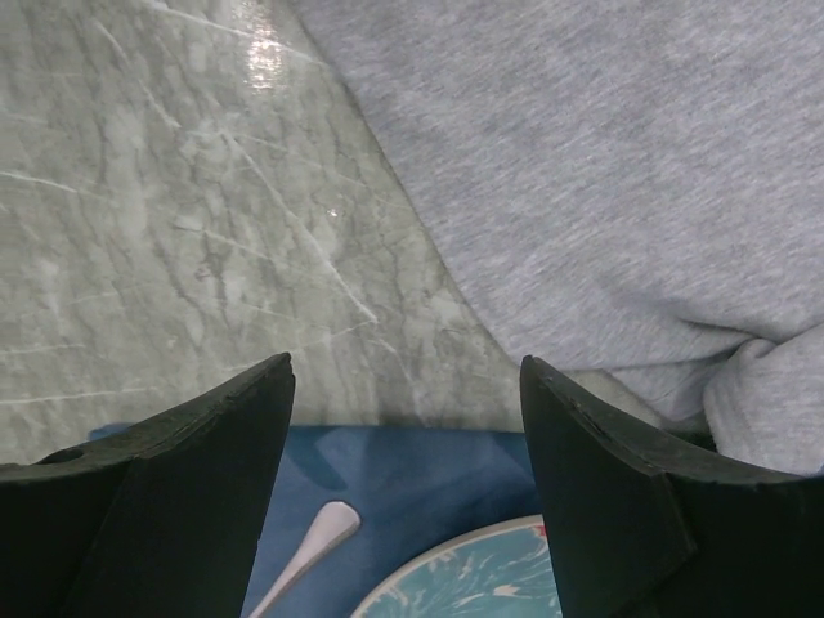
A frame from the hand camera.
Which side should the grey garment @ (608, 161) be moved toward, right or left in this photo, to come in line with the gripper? left
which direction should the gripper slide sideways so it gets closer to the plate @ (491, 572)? right
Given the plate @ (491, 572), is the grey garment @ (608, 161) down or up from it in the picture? up
